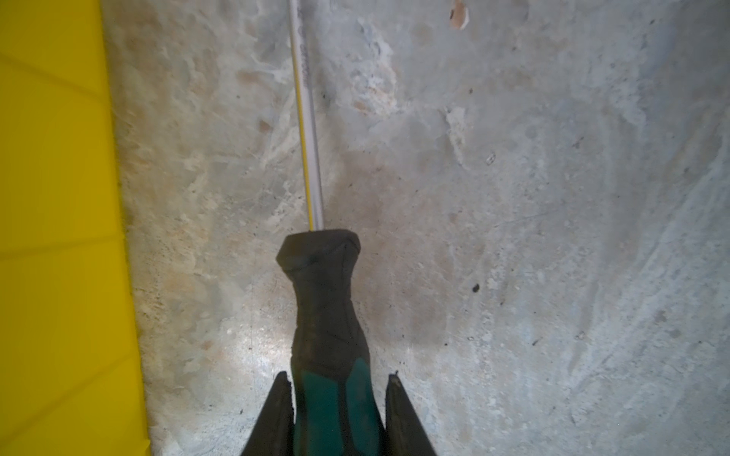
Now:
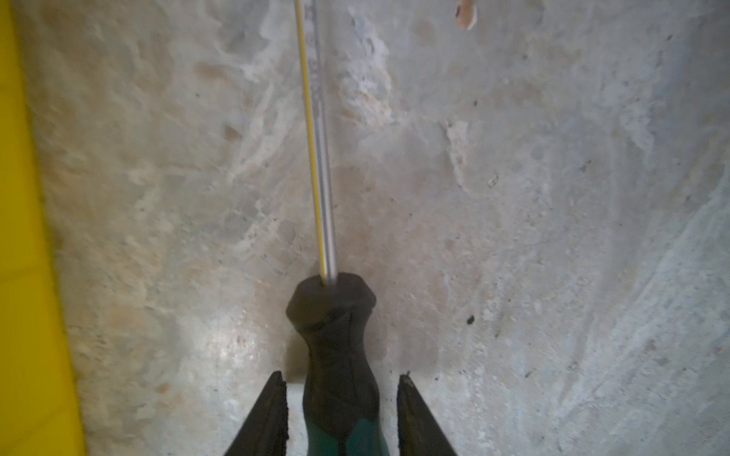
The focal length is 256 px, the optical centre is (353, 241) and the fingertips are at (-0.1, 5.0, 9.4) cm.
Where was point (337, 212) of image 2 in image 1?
[351, 189]
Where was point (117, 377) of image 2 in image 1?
[171, 334]
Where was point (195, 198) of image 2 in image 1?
[235, 180]
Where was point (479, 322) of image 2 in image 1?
[484, 290]
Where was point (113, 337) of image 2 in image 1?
[168, 299]
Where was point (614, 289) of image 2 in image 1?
[617, 259]
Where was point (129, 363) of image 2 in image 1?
[180, 322]
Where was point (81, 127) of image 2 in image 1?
[150, 126]
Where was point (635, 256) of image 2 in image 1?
[636, 227]
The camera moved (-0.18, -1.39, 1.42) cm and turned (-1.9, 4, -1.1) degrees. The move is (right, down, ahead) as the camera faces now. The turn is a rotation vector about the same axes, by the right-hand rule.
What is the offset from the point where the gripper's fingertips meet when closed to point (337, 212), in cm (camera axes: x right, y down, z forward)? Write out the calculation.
Same point in image 1: (351, 189)
Lens distortion: small
Corrected for the turn = (351, 189) rotated by (1.9, -4, 1.1) degrees = (334, 180)
Disparity in y = 180 - 212 = -32 px
Pixels from centre = 180 - 241 = -61 px
Depth = (focal length * move down - pixels from centre * move ahead) / disparity = (256 * (-1.39) - (-61) * 1.42) / (-32) = (-355.84 - (-86.62)) / (-32) = -269.22 / (-32) = 8.4 cm
Right of the camera = (x - centre x) * depth / focal length = (337 - 353) * 8.4 / 256 = -0.5 cm
Down from the camera = (y - centre y) * depth / focal length = (212 - 241) * 8.4 / 256 = -1.0 cm
From the fingertips = (right, down, depth) - fingertips = (-0.5, -1.0, 8.4) - (-0.1, 5.0, 9.4) = (-0.4, -6.0, -1.0) cm
Between the fingers? no
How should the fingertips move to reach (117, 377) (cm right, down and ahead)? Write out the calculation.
Same point in image 1: (171, 334)
Lens distortion: small
Corrected for the turn = (171, 334) rotated by (1.9, -4, 1.1) degrees = (143, 325)
Disparity in y = 325 - 377 = -52 px
Pixels from centre = 325 - 241 = 84 px
Depth = (focal length * move down - pixels from centre * move ahead) / disparity = (256 * (-1.39) - 84 * 1.42) / (-52) = (-355.84 - 119.28) / (-52) = -475.12 / (-52) = 9.1 cm
Right of the camera ≈ -8.5 cm
Down from the camera ≈ 4.5 cm
From the fingertips = (right, down, depth) - fingertips = (-8.5, 4.5, 9.1) - (-0.1, 5.0, 9.4) = (-8.4, -0.5, -0.3) cm
Between the fingers? no
